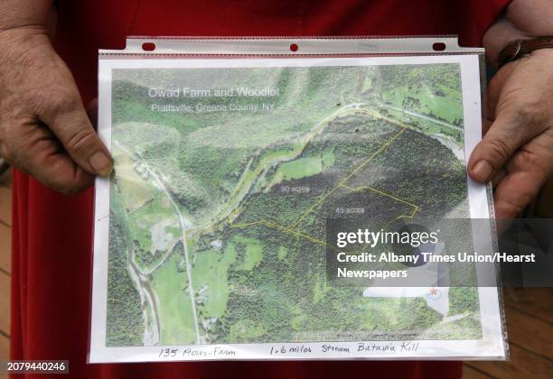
Query: is the white paper border closer than 0.4 meters to the camera
Result: No.
Query: Please tell me the depth of the clear plastic sheet protector as seen from the camera.
Result: 0.605 meters.
Query: What is the depth value of the spot at pixel (x=329, y=217)?
Result: 0.600 meters.
Query: Give me the range from the camera to the spot at pixel (x=313, y=114).
Result: 0.610 meters.
Query: What's the camera's distance to the spot at pixel (x=101, y=299)?
Result: 0.593 meters.
Query: I want to know how far the spot at pixel (x=486, y=319) is from the camera.
Result: 0.590 meters.
